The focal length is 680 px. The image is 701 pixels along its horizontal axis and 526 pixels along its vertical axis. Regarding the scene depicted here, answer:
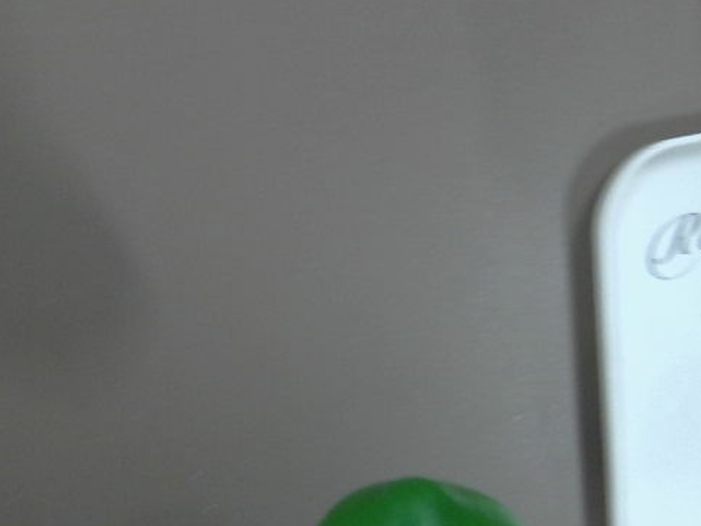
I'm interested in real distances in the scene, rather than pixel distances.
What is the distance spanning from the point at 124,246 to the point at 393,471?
134 mm

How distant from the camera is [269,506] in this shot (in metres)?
0.26

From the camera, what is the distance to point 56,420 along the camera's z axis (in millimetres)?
234

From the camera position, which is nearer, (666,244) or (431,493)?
(431,493)

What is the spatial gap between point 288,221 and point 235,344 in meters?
0.05

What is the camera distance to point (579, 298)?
0.902 feet

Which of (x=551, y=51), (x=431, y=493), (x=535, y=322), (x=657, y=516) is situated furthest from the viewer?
(x=657, y=516)

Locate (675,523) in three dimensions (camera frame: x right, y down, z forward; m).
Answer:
(0.151, 0.121, 0.313)

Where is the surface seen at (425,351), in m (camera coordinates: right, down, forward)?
(0.029, 0.034, 0.263)

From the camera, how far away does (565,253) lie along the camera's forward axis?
0.27 meters

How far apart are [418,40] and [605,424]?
17.9 centimetres

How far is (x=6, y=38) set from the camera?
206mm

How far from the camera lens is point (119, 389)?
0.24 m

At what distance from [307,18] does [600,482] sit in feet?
0.75

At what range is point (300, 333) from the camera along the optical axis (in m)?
0.25

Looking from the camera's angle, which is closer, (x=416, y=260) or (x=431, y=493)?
(x=431, y=493)

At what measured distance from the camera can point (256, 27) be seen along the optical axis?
8.80 inches

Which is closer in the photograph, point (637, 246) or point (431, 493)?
point (431, 493)

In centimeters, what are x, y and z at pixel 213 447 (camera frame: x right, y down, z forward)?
(-5.0, 6.7, 25.0)

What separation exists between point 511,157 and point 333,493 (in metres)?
0.15

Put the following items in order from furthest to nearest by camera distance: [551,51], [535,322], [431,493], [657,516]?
[657,516]
[535,322]
[551,51]
[431,493]

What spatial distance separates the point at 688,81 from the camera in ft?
0.88

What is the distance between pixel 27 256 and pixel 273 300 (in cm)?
8.1
